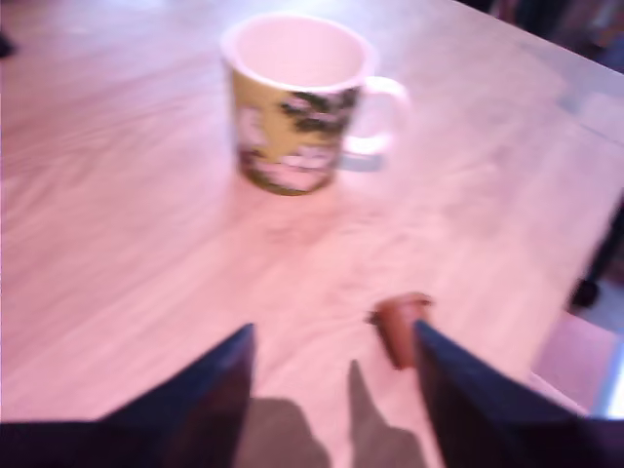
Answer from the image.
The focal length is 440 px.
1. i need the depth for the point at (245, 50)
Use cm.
25.7 cm.
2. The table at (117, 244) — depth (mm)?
241 mm.
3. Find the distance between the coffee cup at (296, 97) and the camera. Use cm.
22.2 cm.
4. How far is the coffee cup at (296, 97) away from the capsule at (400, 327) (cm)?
12.3 cm.
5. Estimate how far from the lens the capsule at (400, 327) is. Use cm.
21.0 cm.
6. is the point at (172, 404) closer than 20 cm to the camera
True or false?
True.
